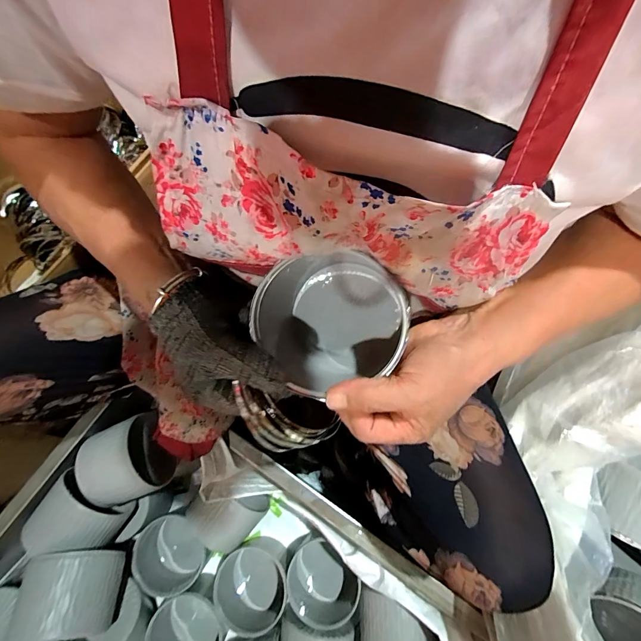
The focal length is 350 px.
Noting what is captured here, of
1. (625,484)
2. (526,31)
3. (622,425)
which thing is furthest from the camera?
(625,484)

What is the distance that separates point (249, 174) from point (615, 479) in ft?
1.609

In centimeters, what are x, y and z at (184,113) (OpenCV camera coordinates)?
(-6.3, -9.6, 16.2)

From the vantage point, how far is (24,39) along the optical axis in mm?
189

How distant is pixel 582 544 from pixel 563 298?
279mm

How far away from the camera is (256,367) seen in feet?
0.776

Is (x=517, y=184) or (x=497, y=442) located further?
(x=497, y=442)

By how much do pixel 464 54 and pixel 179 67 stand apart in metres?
0.116

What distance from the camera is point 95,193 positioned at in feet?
0.884

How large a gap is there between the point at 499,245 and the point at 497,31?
0.325 feet

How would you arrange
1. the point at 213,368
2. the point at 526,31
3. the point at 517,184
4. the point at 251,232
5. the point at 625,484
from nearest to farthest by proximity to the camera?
the point at 526,31 → the point at 517,184 → the point at 251,232 → the point at 213,368 → the point at 625,484

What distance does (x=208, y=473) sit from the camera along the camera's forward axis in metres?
0.441

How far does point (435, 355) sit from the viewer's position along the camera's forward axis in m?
0.224

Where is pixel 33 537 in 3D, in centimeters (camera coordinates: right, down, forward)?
(-36.6, 27.7, 44.4)

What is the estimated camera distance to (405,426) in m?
0.243

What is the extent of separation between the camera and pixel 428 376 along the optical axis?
21.4 cm

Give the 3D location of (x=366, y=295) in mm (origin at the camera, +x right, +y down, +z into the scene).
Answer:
(42, -23, 314)

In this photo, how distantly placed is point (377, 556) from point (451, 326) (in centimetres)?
34.7

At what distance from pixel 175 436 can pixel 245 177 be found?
341mm

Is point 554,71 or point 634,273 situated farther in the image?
point 634,273

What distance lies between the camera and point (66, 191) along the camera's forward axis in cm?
26.8

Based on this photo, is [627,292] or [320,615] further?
[320,615]

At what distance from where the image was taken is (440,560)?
299 mm
